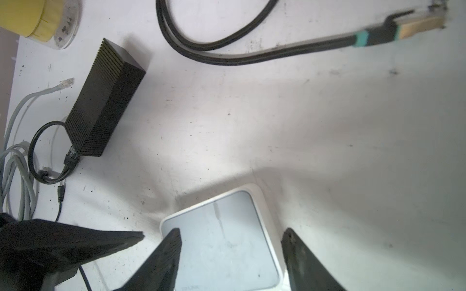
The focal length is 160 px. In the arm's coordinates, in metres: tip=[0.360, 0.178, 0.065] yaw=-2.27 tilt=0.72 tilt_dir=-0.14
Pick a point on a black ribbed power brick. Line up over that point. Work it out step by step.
Black ribbed power brick: at (115, 76)
Spot straight below the gripper: (248, 220)
Error right in the picture ≈ -0.165 m
Error up in the picture ≈ 0.139 m
Picture right, in the arm's axes = (cos(yaw), sin(yaw)) = (cos(-2.27), sin(-2.27)) = (-0.644, -0.765)
Picture up, in the arm's axes = (-sin(yaw), cos(yaw)) = (0.765, -0.644)
Move = error right * picture right + error up * picture up = -0.165 * (-0.644, -0.765) + 0.139 * (0.765, -0.644) = (0.213, 0.037) m
Goal = tip + move = (0.360, 0.178) + (0.213, 0.037) = (0.573, 0.215) m
Distance to move = sqrt(0.213^2 + 0.037^2) = 0.216 m
Lined up already (within 0.02 m)? 0.216 >= 0.02, so no
